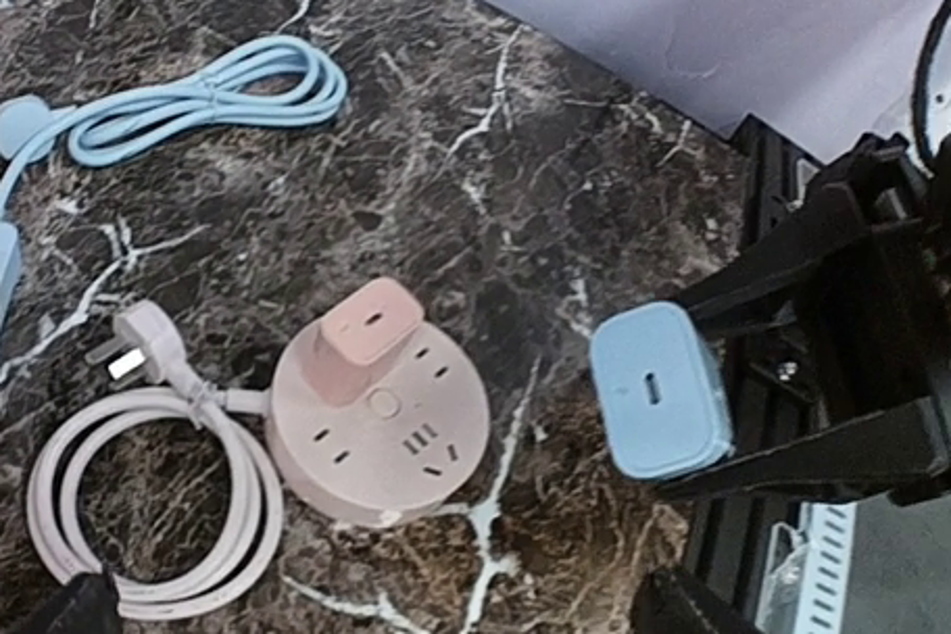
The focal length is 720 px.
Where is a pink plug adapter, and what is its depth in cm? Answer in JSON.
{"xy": [380, 409], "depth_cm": 31.1}
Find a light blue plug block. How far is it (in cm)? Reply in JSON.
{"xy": [653, 370], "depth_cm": 16.5}
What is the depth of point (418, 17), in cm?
56.1
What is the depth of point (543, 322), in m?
0.401
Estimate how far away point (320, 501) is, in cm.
29.2
